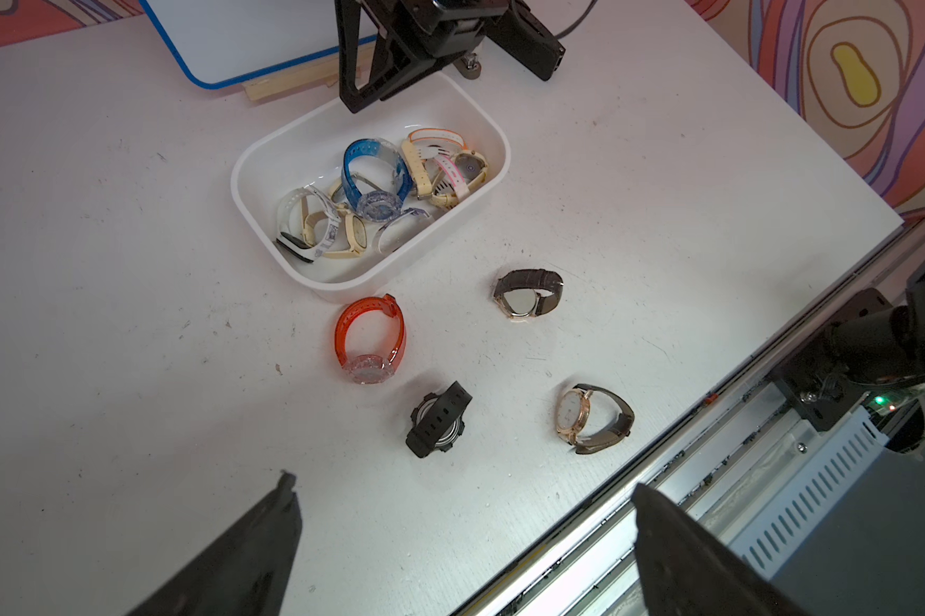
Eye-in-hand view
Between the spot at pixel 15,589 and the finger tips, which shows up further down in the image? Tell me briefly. The spot at pixel 15,589 is further down in the image.
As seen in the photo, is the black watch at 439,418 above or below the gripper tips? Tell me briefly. The black watch at 439,418 appears above the gripper tips in the photo.
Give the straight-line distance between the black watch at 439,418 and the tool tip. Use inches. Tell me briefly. The black watch at 439,418 is 6.9 inches away.
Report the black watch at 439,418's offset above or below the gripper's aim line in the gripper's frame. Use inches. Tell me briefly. Shift 4.0 inches down.
